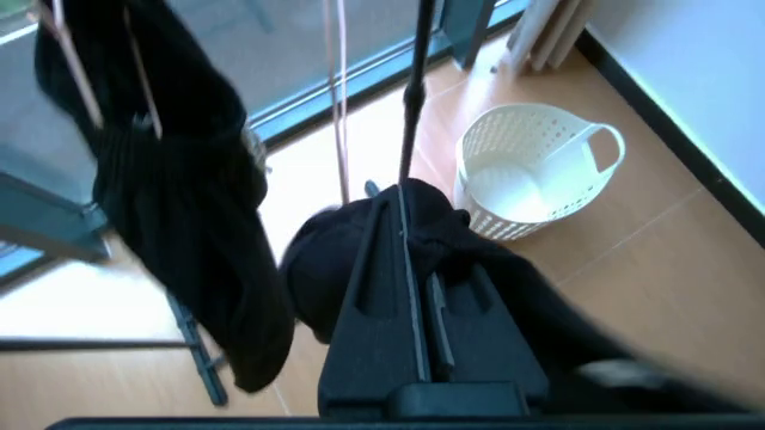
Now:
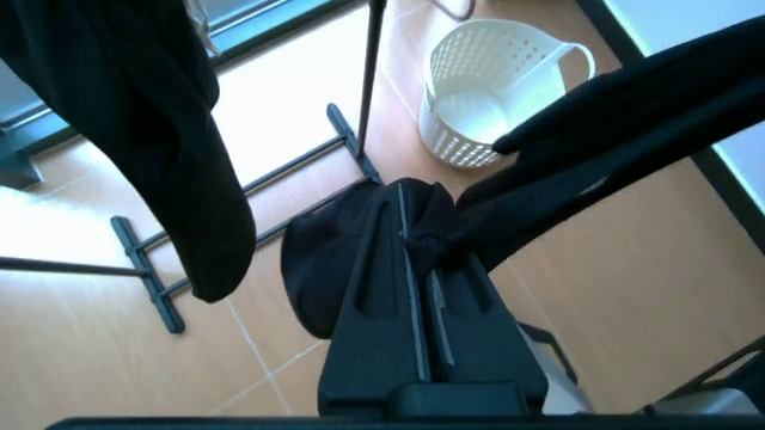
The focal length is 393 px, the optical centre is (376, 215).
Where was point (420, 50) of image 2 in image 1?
[452, 128]
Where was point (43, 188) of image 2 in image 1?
[110, 261]
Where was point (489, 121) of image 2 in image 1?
[522, 192]
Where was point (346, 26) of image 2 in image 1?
[382, 109]
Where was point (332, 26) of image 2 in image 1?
[370, 110]
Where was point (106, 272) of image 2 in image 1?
[158, 346]
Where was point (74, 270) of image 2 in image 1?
[133, 347]
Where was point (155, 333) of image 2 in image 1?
[200, 404]
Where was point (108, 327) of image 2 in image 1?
[156, 397]
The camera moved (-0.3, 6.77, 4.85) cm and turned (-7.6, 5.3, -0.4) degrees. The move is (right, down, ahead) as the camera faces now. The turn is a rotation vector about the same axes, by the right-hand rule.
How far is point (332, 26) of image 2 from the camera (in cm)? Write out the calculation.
In image 1: (370, 110)
Lens distortion: small
Corrected for the turn = (370, 110) rotated by (7.6, -5.3, 0.4) degrees = (333, 51)
Shift in y = 51 − 26 = 25 px
Pixels from centre = 51 − 215 = -164 px
Depth = (focal length × move down − pixels from centre × move ahead) ÷ shift = (393 × 6.77 − (-164) × 4.85) ÷ 25 = (2660.61 − (-795.4)) ÷ 25 = 3456.01 ÷ 25 = 138.2 cm
